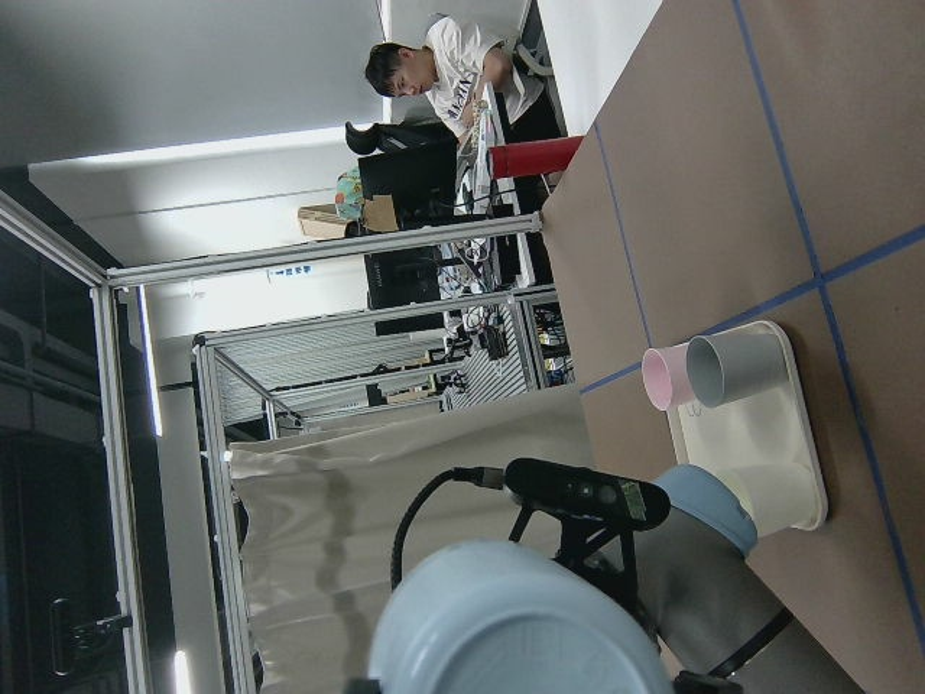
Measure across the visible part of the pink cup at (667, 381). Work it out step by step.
True size: about 6.8 cm
Edges: (663, 349), (671, 406)
Size in the image = sqrt((671 - 663)^2 + (406 - 349)^2) = 58 px
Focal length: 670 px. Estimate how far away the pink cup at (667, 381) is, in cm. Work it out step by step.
Distance from the camera = focal length * true size / size in the image = 670 * 6.8 / 58 = 78.6 cm
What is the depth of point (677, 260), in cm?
88.8
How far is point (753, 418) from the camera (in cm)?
76.1
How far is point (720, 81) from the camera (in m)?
0.727
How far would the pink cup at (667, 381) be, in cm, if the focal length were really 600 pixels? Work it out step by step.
Distance from the camera = focal length * true size / size in the image = 600 * 6.8 / 58 = 70.3 cm
